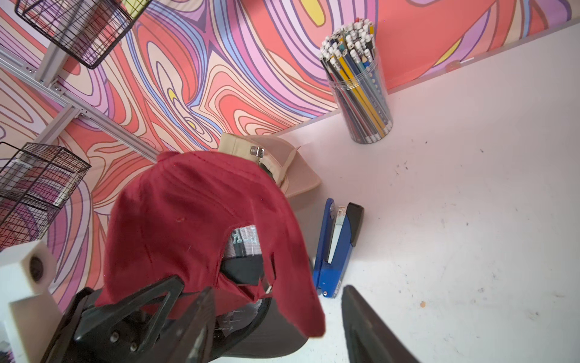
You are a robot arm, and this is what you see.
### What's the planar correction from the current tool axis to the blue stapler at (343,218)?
Right: 10.7 cm, down: 12.4 cm.

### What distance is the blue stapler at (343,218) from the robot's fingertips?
28.0 cm.

